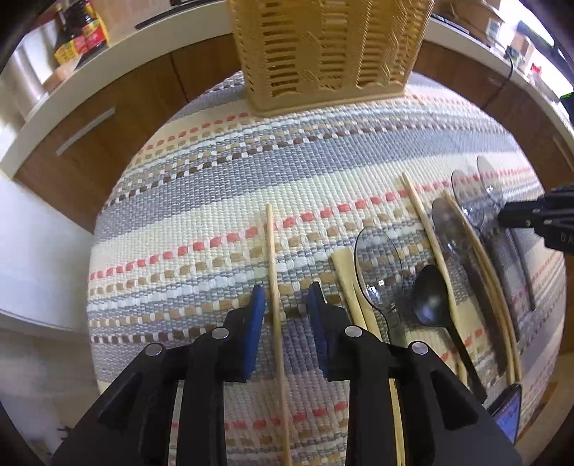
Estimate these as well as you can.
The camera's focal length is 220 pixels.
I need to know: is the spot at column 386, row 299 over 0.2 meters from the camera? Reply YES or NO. NO
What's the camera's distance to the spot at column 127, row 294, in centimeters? 13.4 centimeters
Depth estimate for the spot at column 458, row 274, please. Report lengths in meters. 0.127 meters
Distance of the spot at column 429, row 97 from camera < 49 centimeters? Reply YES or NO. YES
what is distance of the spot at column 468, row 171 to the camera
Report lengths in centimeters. 15.9 centimeters
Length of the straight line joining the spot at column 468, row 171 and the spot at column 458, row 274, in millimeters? 114 millimeters
